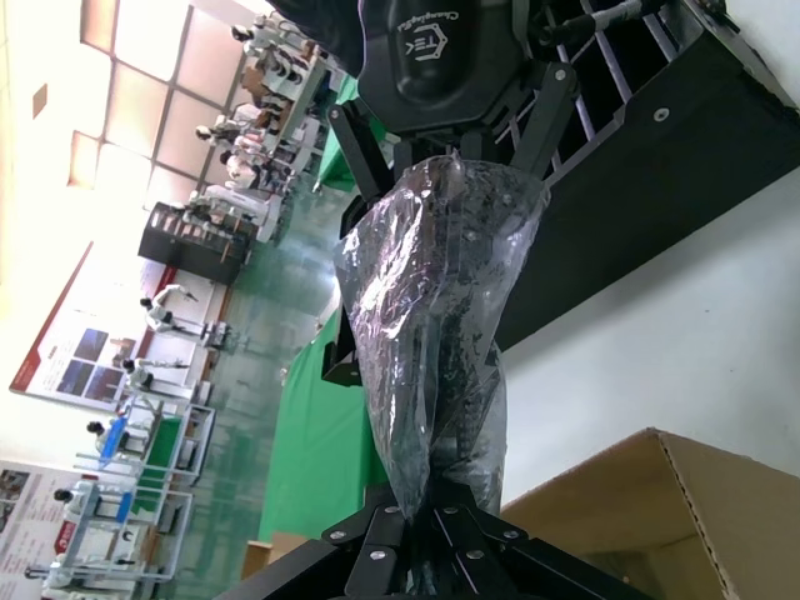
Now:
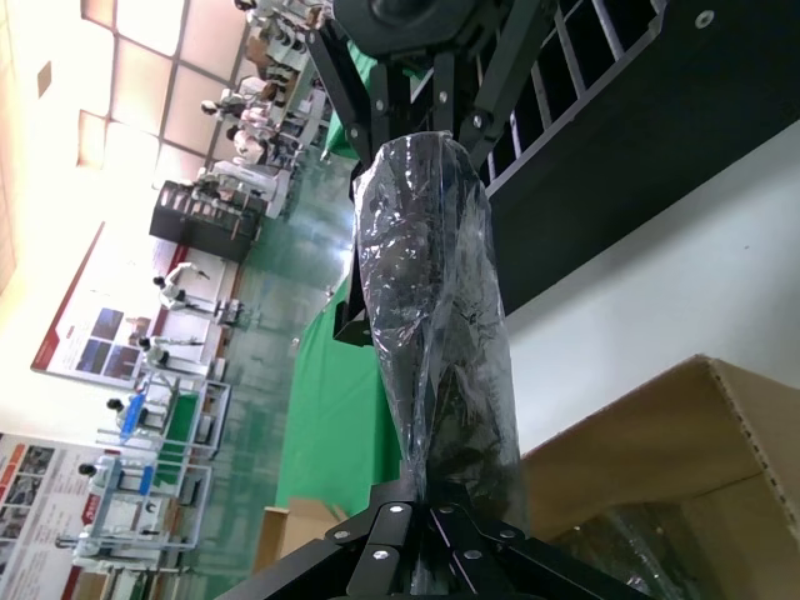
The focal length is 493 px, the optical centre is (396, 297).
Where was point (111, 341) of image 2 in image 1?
[94, 363]
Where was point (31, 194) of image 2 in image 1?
[20, 213]
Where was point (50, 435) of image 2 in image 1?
[26, 459]
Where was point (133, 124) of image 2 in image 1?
[126, 146]
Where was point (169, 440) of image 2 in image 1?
[150, 465]
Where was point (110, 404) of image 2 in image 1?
[90, 427]
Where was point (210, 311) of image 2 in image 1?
[197, 334]
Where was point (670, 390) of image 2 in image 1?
[627, 457]
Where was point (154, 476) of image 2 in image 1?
[132, 503]
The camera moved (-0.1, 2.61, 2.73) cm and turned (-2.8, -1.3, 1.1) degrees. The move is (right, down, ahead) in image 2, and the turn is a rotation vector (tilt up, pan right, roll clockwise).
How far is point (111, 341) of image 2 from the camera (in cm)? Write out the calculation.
In image 1: (94, 363)
Lens distortion: small
Corrected for the turn = (94, 363) rotated by (2.8, 1.3, -1.1) degrees = (112, 343)
Parallax in y = 343 - 341 = 2 px, too small to triangulate
Estimated depth: about 672.5 cm
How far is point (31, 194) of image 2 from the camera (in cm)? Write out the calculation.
In image 1: (20, 213)
Lens distortion: small
Corrected for the turn = (20, 213) rotated by (2.8, 1.3, -1.1) degrees = (32, 197)
Parallax in y = 197 - 194 = 3 px, too small to triangulate
Estimated depth: about 635.9 cm
